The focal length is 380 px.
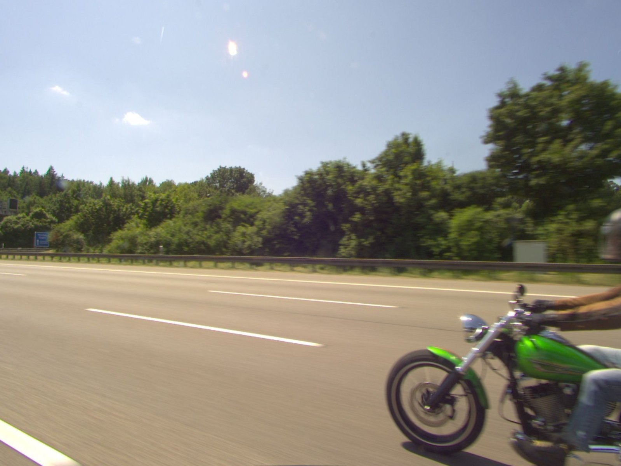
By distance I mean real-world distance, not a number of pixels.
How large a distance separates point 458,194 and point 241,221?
1600cm

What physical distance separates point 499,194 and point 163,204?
1155 inches

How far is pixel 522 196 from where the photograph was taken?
24328 millimetres

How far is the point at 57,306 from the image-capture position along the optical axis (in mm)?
8828

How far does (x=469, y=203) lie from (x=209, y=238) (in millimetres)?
19210

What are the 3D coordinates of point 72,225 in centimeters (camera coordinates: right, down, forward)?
(-2602, -83, 4096)

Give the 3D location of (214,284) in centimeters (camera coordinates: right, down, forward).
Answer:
(-349, 178, 1367)

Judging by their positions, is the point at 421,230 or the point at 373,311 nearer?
the point at 373,311

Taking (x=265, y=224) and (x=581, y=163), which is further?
(x=265, y=224)

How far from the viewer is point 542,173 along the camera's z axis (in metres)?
22.7

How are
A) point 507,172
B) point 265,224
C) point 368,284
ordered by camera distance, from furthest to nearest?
point 265,224, point 507,172, point 368,284

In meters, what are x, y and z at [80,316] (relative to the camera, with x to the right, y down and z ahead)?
(-4.75, 1.65, 7.69)

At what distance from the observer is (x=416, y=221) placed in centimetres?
2185

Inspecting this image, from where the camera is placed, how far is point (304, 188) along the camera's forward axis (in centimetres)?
2630

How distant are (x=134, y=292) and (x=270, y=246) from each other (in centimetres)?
1611

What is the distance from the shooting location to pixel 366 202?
79.4 ft

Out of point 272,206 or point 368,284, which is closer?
point 368,284

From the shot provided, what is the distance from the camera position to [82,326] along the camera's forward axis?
670cm

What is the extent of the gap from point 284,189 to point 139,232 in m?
15.3

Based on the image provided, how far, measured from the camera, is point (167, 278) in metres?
15.6

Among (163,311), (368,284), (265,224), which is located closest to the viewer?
(163,311)

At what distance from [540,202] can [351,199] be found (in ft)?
34.0

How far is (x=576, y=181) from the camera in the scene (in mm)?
22963
